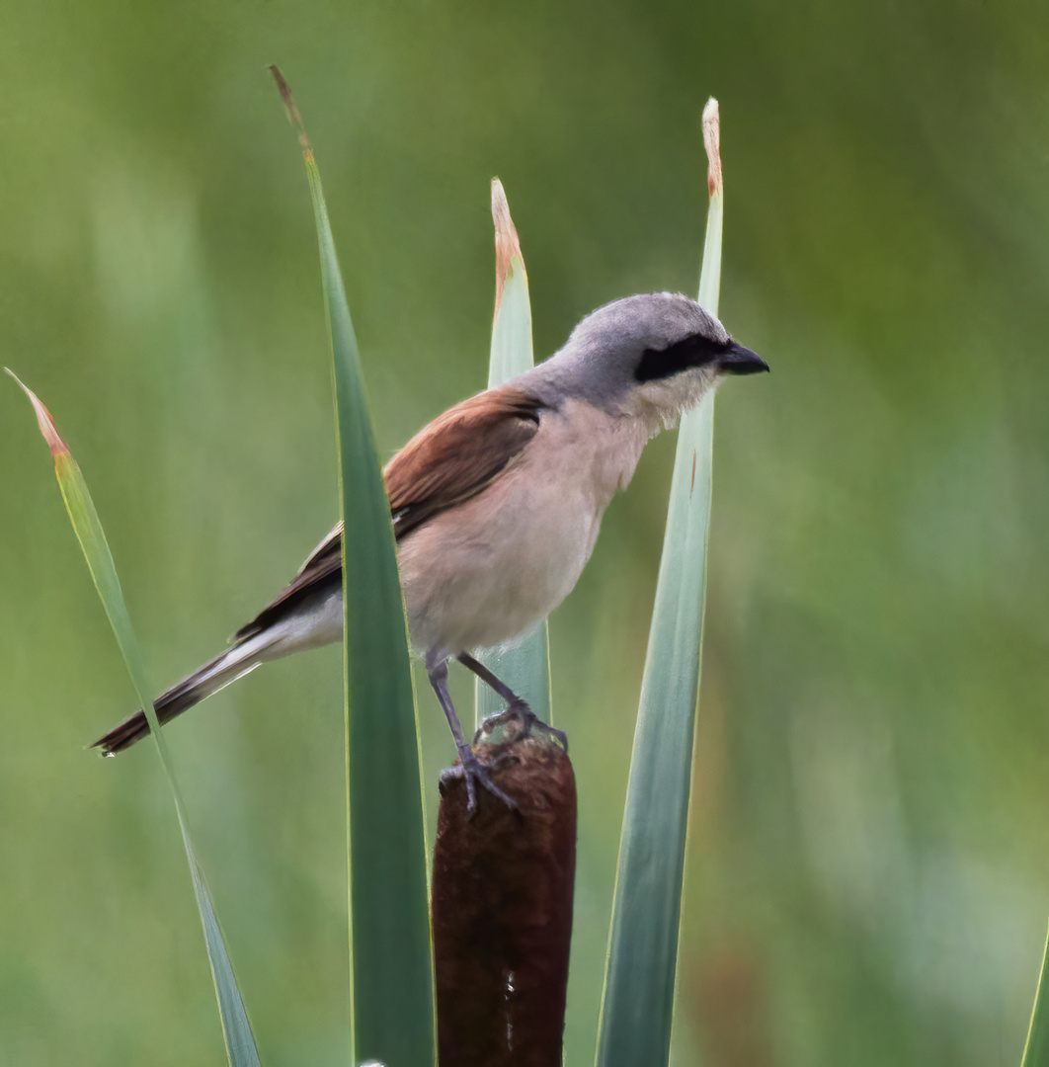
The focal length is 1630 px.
which is deeper the spot at pixel x=650, y=387 or the spot at pixel x=468, y=850
Answer:
The spot at pixel x=650, y=387 is farther.
What's the camera's distance to the red-backed shrike? Round it.
Answer:
Looks like 36 cm.
How far from the camera would you say the spot at pixel x=634, y=336 is? Round it.
Answer:
That's 36 cm.
Using depth, how far is the red-backed shrike at x=501, y=501 from the spot at pixel x=650, y=387? Round it.
Answer:
Somewhere around 4 cm.
Tell me the distance from the viewpoint to the spot at pixel x=520, y=655. Round it.
Answer:
It's roughly 38 cm from the lens.
Compute the norm of the vector from the spot at pixel x=634, y=336 to the spot at pixel x=468, y=850. Round it.
Answer:
12 cm or so.
